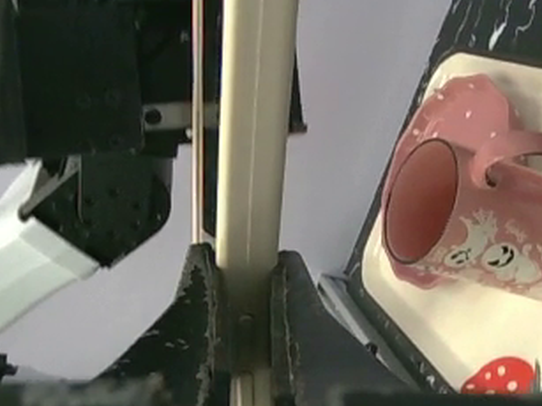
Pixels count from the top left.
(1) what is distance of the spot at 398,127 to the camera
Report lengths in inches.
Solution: 32.3
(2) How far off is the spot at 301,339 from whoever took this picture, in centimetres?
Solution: 9.5
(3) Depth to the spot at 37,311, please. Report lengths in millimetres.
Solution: 813
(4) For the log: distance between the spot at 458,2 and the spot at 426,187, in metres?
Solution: 0.341
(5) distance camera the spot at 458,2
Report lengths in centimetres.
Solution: 72.6
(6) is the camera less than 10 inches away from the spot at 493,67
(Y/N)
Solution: N
